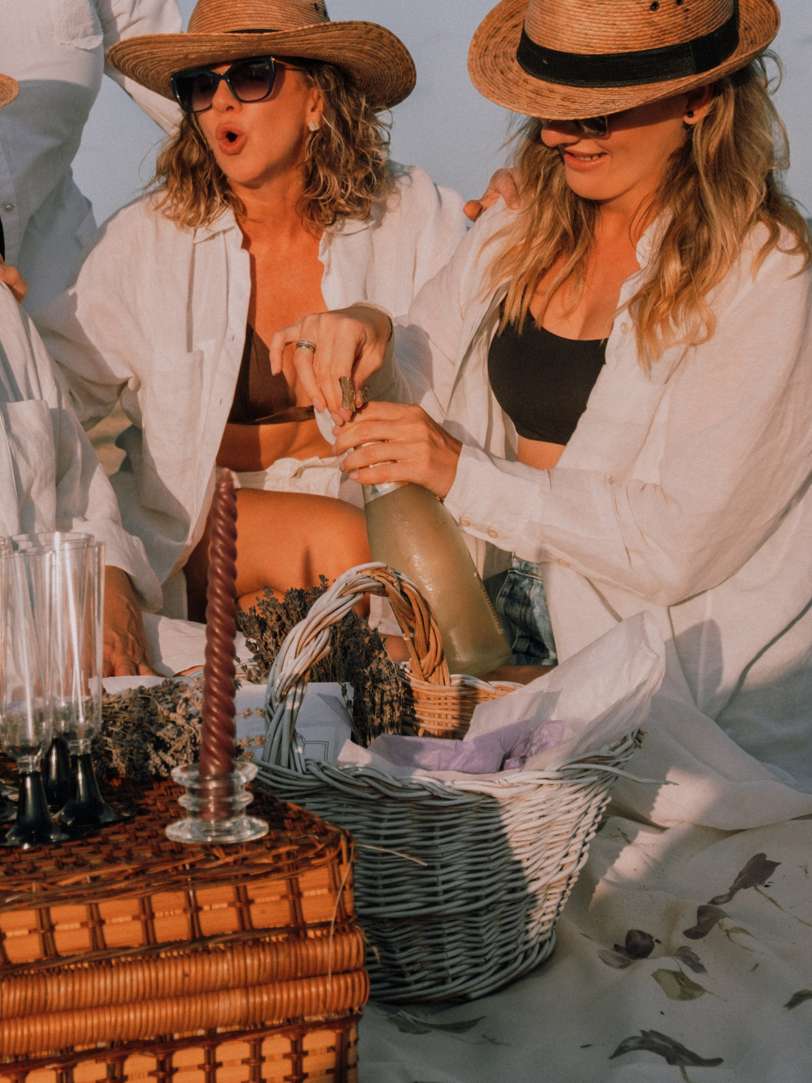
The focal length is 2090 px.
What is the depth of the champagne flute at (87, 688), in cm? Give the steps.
Edges: (73, 544), (88, 830)
Actual span ≈ 19.8 cm
Span in the image = √((88 − 73)² + (830 − 544)²) = 286 px
Depth = focal length × actual span ÷ span in the image = 2090 × 19.8 ÷ 286 = 144.7 cm
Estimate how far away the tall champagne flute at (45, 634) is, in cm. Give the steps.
Edges: (71, 532), (48, 807)
Actual span ≈ 19.9 cm
Span in the image = √((71 − 48)² + (807 − 532)²) = 276 px
Depth = focal length × actual span ÷ span in the image = 2090 × 19.9 ÷ 276 = 150.7 cm
